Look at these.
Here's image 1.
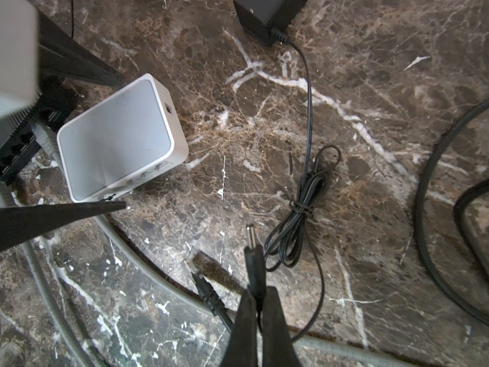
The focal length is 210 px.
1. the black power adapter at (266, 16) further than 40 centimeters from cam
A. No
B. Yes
A
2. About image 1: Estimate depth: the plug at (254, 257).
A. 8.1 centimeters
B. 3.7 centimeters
A
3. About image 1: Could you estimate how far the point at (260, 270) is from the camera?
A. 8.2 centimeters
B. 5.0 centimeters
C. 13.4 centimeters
A
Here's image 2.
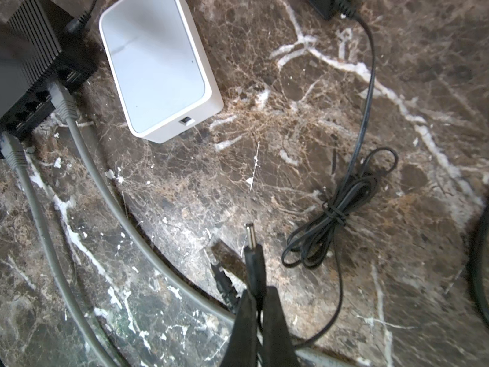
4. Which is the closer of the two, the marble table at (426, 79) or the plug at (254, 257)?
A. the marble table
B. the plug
B
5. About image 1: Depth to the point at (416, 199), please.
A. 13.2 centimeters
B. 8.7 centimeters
A
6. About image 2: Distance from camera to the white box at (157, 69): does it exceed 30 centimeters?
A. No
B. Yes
A
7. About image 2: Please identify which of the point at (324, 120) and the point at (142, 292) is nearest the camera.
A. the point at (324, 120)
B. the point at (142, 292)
A
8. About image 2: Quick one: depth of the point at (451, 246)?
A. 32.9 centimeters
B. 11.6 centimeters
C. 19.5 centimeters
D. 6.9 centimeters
B
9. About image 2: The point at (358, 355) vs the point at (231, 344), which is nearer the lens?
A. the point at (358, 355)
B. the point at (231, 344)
B
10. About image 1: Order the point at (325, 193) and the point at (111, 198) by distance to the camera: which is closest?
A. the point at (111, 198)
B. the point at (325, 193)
B
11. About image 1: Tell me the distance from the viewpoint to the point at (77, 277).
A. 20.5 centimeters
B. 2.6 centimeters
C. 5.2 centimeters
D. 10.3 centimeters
A
